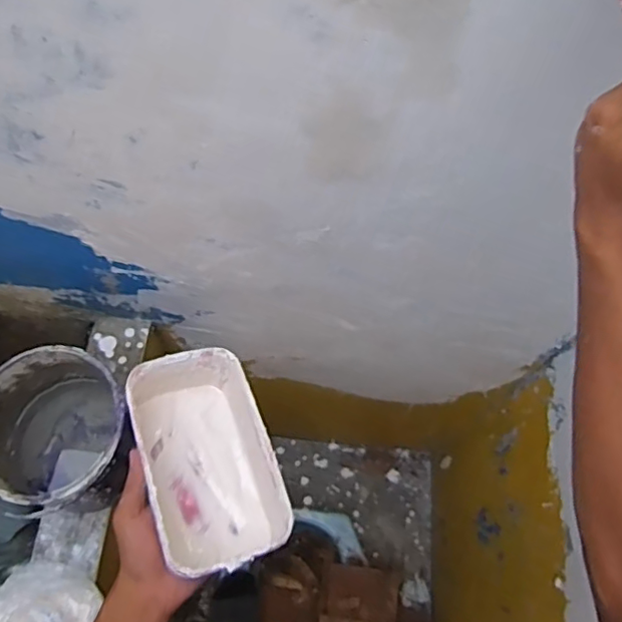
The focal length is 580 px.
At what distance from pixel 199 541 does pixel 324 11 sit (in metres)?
0.452

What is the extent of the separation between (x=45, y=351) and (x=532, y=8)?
2.143 feet

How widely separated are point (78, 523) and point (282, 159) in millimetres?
602

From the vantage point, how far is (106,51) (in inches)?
17.05

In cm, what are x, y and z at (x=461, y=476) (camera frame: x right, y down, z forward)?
(33.2, 36.4, 134.6)

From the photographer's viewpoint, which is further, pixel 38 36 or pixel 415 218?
pixel 415 218

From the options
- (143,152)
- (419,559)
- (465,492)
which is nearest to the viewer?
(143,152)

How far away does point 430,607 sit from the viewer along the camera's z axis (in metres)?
1.486

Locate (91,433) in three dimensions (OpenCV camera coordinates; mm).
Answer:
(-321, 178, 843)

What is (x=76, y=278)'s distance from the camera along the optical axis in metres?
0.823

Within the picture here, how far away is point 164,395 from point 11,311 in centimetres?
51.3

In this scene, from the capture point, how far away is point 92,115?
0.499 metres

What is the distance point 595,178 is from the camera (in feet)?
1.138

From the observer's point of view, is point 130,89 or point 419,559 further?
point 419,559

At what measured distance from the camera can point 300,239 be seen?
0.663 m

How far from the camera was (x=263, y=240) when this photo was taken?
0.679 meters

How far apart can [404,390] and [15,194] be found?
2.583 feet

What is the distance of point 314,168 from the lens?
0.538 metres

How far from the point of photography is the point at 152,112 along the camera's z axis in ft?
1.590

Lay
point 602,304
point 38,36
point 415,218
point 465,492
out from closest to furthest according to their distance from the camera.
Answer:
point 602,304 < point 38,36 < point 415,218 < point 465,492

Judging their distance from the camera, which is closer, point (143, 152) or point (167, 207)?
point (143, 152)

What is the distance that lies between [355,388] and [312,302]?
0.393 meters

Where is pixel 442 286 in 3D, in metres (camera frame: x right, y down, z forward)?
(0.161, -0.032, 0.728)
